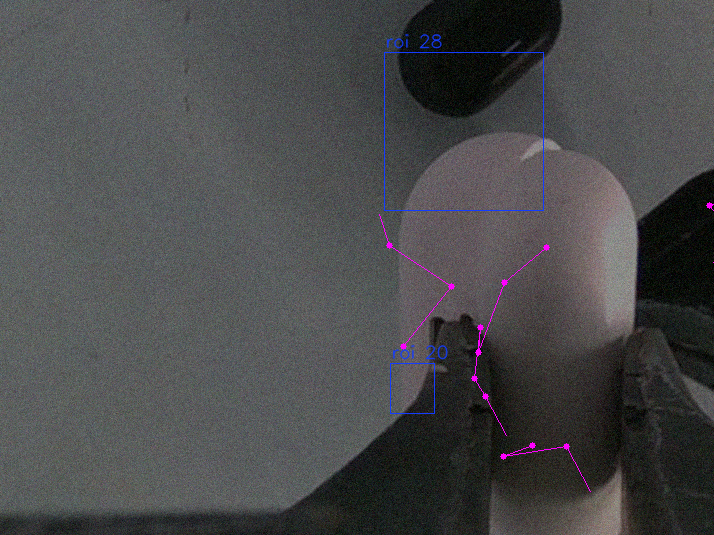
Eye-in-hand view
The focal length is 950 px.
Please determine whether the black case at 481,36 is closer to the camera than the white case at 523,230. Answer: no
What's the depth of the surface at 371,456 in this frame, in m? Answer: approximately 0.097 m
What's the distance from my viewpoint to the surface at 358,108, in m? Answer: approximately 0.328 m
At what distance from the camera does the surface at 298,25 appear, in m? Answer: approximately 0.320 m
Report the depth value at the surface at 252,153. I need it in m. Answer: approximately 0.317 m
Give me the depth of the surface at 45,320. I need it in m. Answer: approximately 0.300 m
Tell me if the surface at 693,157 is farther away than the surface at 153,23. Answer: yes
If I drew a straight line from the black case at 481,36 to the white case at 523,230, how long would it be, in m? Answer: approximately 0.203 m
